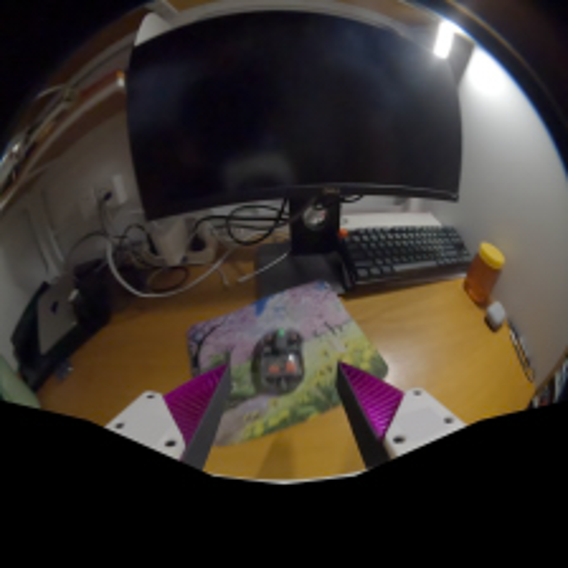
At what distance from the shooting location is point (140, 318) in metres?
0.37

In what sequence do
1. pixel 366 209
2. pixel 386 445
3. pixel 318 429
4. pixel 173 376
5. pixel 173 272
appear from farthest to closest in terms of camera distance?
pixel 366 209, pixel 173 272, pixel 173 376, pixel 318 429, pixel 386 445

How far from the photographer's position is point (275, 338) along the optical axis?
292 millimetres

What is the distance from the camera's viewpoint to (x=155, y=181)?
0.802 ft

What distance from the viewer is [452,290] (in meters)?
0.38

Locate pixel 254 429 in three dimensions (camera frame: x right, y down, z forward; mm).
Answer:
(-36, 180, 227)

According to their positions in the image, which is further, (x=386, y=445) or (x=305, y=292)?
(x=305, y=292)

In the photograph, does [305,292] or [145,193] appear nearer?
[145,193]

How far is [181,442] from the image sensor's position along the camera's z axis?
0.06m

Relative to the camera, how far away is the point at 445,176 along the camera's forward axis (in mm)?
280

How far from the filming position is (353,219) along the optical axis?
1.680 ft

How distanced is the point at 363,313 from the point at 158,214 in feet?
1.20

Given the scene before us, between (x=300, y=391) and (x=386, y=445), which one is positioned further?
(x=300, y=391)

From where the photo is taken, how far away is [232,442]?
0.698ft

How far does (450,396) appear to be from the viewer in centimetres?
22.2

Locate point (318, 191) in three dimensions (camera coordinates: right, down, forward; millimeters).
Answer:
(47, -129, 290)

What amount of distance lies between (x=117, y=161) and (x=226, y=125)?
16.59 inches

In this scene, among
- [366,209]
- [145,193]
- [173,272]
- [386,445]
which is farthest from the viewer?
[366,209]

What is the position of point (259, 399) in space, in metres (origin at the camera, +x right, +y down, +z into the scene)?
(-0.032, 0.151, 0.259)

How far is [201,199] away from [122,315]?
31.3 centimetres

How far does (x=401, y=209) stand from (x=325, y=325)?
18.52 inches

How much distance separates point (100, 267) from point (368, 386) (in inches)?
28.90

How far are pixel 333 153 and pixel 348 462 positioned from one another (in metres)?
0.39
